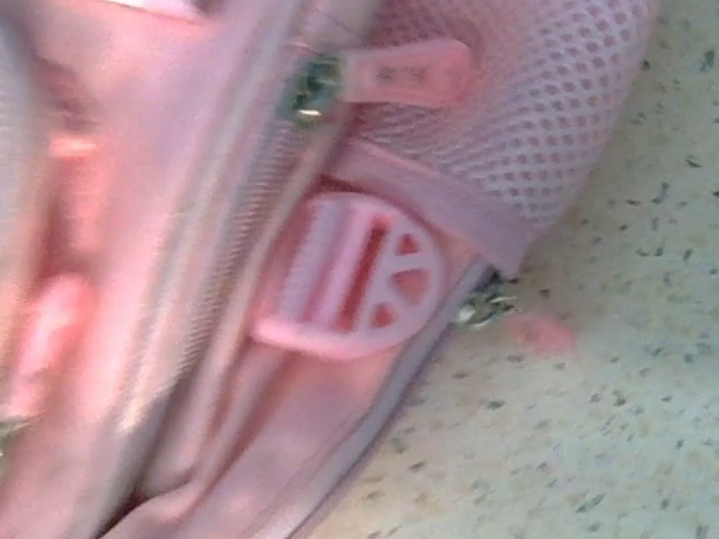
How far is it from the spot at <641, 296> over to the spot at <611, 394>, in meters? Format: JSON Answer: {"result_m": 0.025}
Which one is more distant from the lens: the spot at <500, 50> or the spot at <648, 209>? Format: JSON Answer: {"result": "spot at <648, 209>"}
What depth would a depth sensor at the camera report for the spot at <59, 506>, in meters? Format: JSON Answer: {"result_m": 0.142}
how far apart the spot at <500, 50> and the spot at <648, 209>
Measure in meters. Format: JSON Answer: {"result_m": 0.062}
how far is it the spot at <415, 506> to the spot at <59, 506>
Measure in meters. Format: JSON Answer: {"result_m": 0.086}
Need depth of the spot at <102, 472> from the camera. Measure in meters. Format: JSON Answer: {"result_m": 0.140}
